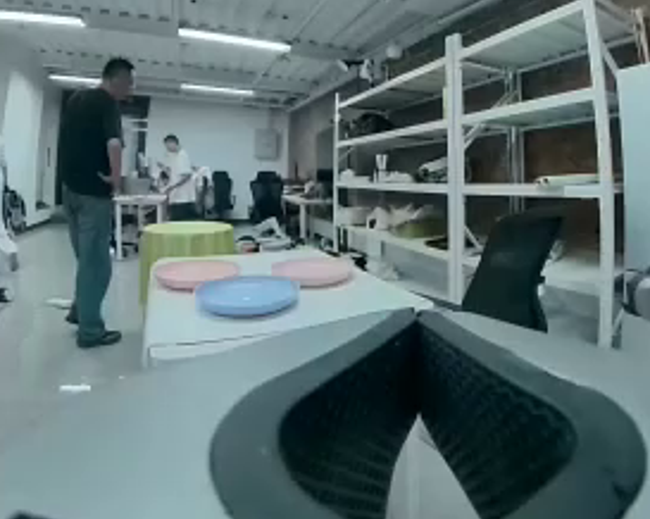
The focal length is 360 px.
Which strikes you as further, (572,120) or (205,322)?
(572,120)

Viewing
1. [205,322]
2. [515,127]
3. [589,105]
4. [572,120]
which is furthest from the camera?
[515,127]

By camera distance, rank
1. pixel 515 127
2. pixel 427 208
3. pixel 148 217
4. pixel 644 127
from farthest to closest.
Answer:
pixel 148 217 > pixel 427 208 > pixel 515 127 > pixel 644 127

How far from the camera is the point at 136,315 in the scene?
119.27 inches

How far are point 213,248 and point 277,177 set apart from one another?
3611 millimetres

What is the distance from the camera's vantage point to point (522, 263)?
4.157 feet

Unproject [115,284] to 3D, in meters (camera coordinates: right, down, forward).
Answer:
(-2.095, 0.345, 3.711)

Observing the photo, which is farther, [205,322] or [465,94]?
[465,94]

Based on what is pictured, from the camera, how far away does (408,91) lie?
2.874 metres

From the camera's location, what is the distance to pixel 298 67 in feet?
17.501

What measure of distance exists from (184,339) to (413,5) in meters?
2.985

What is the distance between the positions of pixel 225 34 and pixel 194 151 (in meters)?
3.343

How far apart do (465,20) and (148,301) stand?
3.081 meters

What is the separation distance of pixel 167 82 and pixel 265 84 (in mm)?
1658

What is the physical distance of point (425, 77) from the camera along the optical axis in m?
2.360

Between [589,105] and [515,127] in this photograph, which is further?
[515,127]

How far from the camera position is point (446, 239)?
2.491 metres

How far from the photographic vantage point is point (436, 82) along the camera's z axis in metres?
2.526

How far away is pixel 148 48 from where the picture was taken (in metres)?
4.769

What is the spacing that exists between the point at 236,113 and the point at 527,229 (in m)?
6.391

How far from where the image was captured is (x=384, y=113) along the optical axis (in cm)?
384.5

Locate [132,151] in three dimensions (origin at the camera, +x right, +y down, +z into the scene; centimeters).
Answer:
(-355.5, -171.3, 629.0)

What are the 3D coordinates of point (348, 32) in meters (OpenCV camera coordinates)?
(0.177, -2.755, 3.854)
